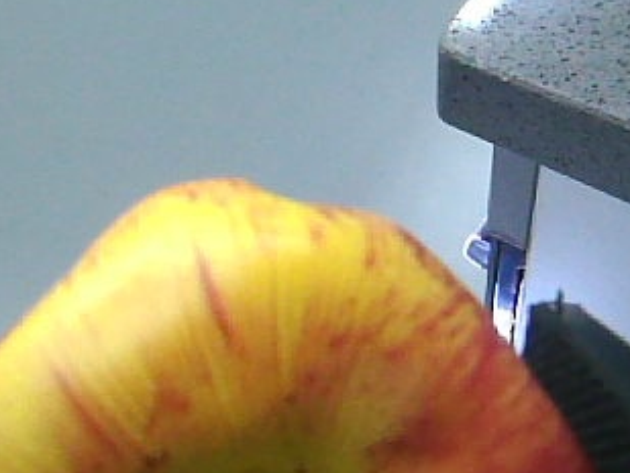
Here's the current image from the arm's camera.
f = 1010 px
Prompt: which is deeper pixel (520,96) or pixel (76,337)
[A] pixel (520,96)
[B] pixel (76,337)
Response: A

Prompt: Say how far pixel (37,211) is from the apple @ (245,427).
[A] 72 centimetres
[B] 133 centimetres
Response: B

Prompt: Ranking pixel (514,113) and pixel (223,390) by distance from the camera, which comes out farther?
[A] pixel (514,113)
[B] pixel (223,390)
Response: A

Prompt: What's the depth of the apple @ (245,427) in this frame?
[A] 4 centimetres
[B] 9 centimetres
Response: B

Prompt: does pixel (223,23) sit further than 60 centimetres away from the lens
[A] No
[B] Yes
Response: B

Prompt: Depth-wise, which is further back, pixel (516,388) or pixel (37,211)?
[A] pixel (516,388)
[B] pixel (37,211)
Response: B

